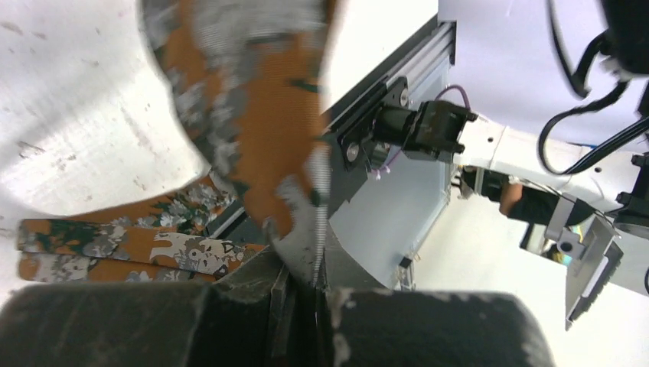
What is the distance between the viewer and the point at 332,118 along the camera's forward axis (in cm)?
46.9

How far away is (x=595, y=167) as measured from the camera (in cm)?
38.2

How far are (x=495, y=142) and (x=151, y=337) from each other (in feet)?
1.547

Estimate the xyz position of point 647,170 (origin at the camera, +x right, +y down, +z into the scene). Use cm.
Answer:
(35.9, -1.9, 36.2)

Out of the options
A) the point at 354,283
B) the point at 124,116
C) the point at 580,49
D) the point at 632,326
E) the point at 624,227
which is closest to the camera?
the point at 354,283

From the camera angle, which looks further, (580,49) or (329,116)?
(580,49)

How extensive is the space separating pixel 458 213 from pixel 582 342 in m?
1.162

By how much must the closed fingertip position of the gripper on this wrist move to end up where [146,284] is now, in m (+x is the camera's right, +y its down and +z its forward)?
(-0.013, -0.007, -0.115)

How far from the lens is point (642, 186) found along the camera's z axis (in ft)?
1.188

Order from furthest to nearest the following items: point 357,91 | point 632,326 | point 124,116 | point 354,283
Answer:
1. point 632,326
2. point 357,91
3. point 124,116
4. point 354,283

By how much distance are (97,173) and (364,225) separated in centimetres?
48.0

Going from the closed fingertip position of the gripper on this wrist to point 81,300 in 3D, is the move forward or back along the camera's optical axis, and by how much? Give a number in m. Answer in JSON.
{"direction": "back", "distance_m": 0.117}

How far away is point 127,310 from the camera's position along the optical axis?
0.032 metres

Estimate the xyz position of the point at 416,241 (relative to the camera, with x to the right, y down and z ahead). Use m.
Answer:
(0.270, 0.156, 0.949)

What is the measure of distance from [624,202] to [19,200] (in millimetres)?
563

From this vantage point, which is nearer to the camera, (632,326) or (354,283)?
(354,283)

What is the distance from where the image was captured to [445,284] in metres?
2.500

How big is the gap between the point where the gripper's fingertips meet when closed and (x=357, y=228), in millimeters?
490

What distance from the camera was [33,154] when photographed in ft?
0.731

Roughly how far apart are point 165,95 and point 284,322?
0.862 ft

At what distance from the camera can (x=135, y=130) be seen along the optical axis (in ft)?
0.881

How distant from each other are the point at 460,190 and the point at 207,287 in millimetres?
1995

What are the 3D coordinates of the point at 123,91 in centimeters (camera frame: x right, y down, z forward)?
(-15.4, -7.4, 25.3)

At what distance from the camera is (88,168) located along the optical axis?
251 millimetres

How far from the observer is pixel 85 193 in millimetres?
255

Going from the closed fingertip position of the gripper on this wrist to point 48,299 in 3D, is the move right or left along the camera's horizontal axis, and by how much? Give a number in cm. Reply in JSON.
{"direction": "left", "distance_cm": 2.2}

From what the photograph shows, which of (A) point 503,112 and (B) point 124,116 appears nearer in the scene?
(B) point 124,116
